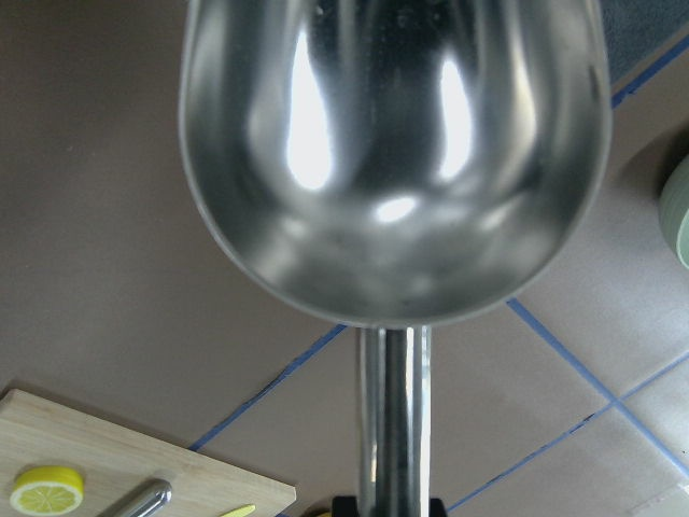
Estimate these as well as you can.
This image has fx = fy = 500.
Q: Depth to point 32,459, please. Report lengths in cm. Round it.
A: 45cm
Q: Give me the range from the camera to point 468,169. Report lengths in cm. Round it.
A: 15cm
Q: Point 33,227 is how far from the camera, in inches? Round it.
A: 13in
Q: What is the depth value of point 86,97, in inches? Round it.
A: 12in
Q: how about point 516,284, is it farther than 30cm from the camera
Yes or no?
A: No
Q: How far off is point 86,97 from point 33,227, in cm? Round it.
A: 10cm
